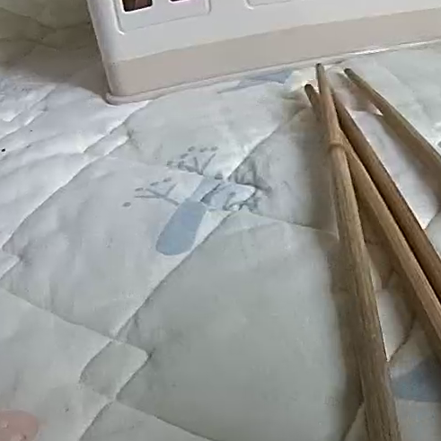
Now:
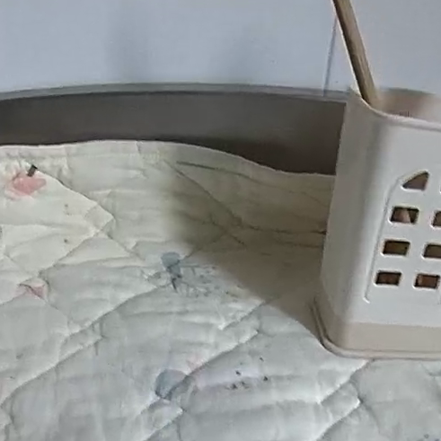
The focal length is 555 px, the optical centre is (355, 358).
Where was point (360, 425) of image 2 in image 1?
[117, 158]
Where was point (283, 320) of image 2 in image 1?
[69, 92]
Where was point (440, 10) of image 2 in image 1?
out of view
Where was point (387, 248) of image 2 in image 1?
out of view
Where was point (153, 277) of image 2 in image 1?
out of view
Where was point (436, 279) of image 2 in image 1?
out of view
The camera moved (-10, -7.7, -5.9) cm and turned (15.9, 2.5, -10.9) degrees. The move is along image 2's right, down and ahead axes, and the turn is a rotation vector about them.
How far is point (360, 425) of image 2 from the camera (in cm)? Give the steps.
Same point in image 1: (117, 158)
Lens distortion: too large to triangulate
Estimated depth ~ 28.0 cm
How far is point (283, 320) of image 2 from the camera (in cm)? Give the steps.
Same point in image 1: (69, 92)
Lens distortion: too large to triangulate
Estimated depth ~ 33.7 cm
